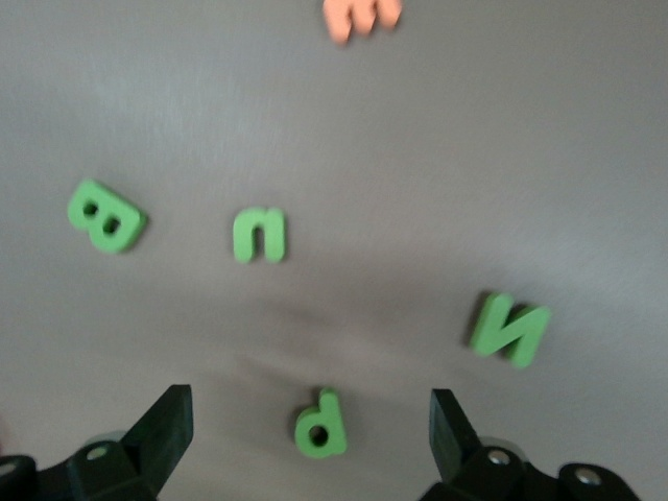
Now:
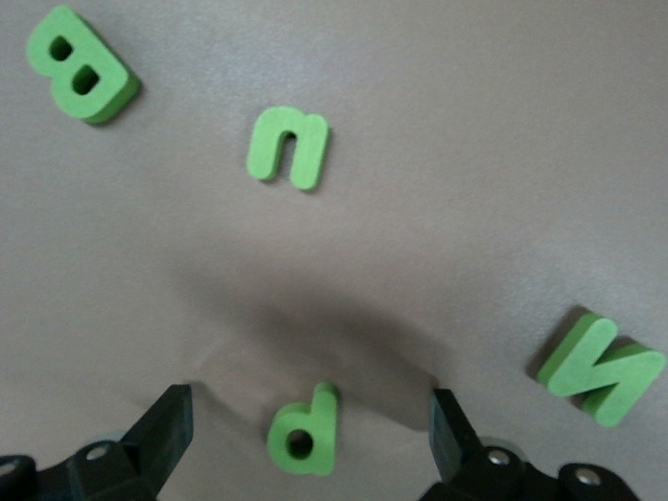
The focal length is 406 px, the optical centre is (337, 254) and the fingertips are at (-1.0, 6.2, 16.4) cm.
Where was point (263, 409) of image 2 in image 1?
[287, 416]
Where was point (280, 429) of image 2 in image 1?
[302, 429]
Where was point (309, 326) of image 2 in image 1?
[305, 350]
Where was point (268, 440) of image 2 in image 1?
[296, 439]
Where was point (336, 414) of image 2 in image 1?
[339, 408]
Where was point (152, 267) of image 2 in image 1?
[185, 338]
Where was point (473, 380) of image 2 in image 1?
[426, 359]
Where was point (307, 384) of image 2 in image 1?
[314, 391]
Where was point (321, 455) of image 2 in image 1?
[336, 440]
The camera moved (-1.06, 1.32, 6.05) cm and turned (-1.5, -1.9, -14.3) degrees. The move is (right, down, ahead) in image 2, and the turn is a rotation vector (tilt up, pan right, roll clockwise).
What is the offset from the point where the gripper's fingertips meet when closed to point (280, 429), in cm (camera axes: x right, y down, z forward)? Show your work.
Match in image 1: (302, 429)
Lens distortion: small
With the camera's turn undone = (302, 429) rotated by (1.5, 1.9, 14.3) degrees = (276, 404)
Parallax in y = 404 − 429 = -25 px
Pixels from centre = 404 − 254 = 150 px
Depth = (focal length × move down − pixels from centre × move ahead) ÷ parallax = (406 × 1.32 − 150 × 6.05) ÷ (-25) = (535.92 − 907.5) ÷ (-25) = -371.58 ÷ (-25) = 14.9 cm
Right of the camera = (x − centre x) × depth ÷ focal length = (280 − 337) × 14.9 ÷ 406 = -2.1 cm
Down from the camera = (y − centre y) × depth ÷ focal length = (429 − 254) × 14.9 ÷ 406 = 6.4 cm
Offset = (right, down, depth) − fingertips = (-2.1, 6.4, 14.9) − (-1.0, 6.2, 16.4) = (-1.1, 0.2, -1.5) cm
Between the fingers? yes
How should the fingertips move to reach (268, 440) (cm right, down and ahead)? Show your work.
Match in image 1: (296, 439)
Lens distortion: small
With the camera's turn undone = (296, 439) rotated by (1.5, 1.9, 14.3) degrees = (267, 412)
Parallax in y = 412 − 440 = -28 px
Pixels from centre = 412 − 254 = 158 px
Depth = (focal length × move down − pixels from centre × move ahead) ÷ parallax = (406 × 1.32 − 158 × 6.05) ÷ (-28) = (535.92 − 955.9) ÷ (-28) = -419.98 ÷ (-28) = 15.0 cm
Right of the camera = (x − centre x) × depth ÷ focal length = (268 − 337) × 15.0 ÷ 406 = -2.5 cm
Down from the camera = (y − centre y) × depth ÷ focal length = (440 − 254) × 15.0 ÷ 406 = 6.9 cm
Offset = (right, down, depth) − fingertips = (-2.5, 6.9, 15.0) − (-1.0, 6.2, 16.4) = (-1.5, 0.7, -1.4) cm
Between the fingers? yes
